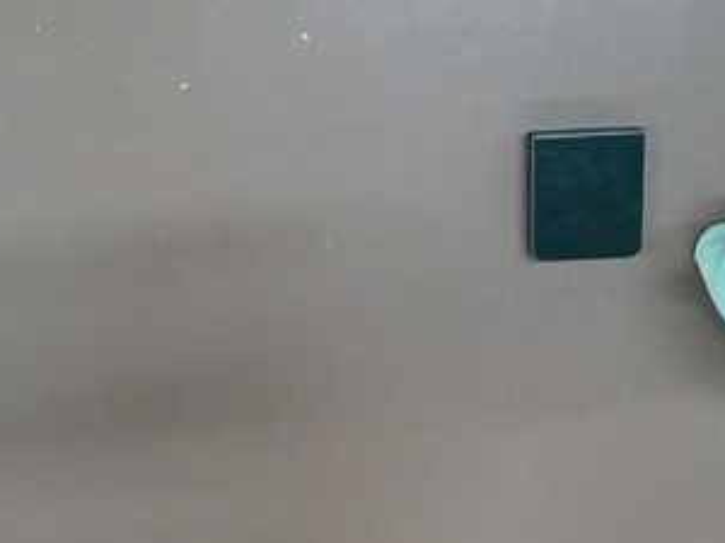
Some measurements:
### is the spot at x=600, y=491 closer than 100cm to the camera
yes

